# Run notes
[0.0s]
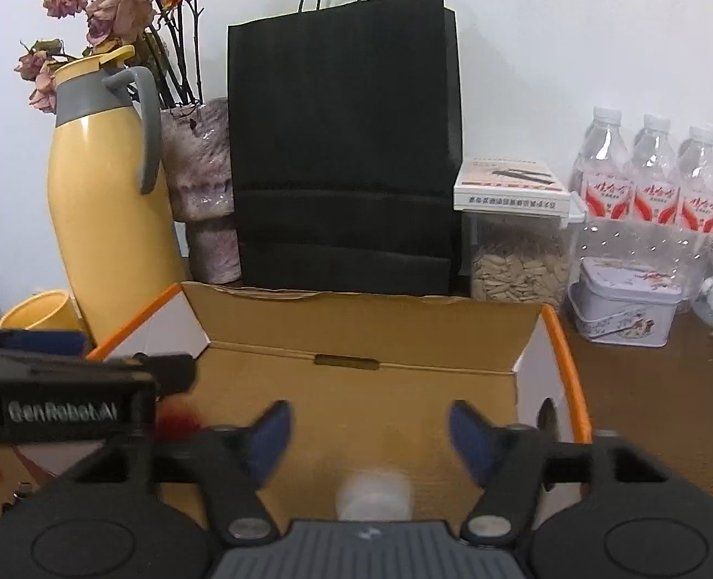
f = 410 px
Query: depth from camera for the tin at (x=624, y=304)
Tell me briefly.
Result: About 13.1 inches.
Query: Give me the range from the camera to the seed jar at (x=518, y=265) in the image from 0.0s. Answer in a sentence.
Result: It's roughly 14.8 inches from the lens.
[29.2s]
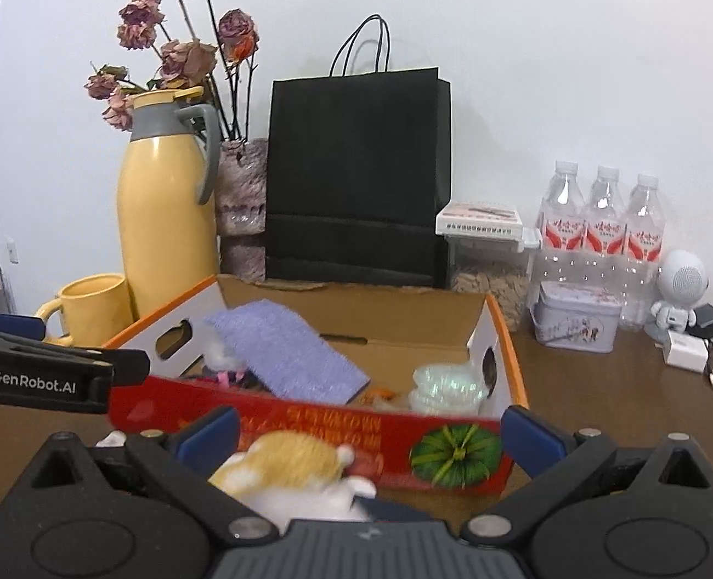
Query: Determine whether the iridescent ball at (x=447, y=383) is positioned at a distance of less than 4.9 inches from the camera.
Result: No
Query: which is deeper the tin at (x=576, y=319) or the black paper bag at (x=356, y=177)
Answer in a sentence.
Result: The black paper bag sits farther back.
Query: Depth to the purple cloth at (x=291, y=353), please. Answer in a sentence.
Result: It's roughly 14.4 inches from the lens.
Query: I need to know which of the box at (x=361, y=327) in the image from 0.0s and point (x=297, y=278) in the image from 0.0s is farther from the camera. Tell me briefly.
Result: Point (x=297, y=278) in the image from 0.0s, I'd say.
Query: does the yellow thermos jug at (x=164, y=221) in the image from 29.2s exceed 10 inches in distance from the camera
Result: Yes
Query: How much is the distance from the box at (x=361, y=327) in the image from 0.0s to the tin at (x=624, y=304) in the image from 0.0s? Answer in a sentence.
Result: The distance is about 9.9 inches.
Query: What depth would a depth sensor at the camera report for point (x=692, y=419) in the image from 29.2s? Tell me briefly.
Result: About 11.6 inches from the camera.
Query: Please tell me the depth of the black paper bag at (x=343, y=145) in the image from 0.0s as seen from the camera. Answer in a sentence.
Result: It's 15.6 inches away.
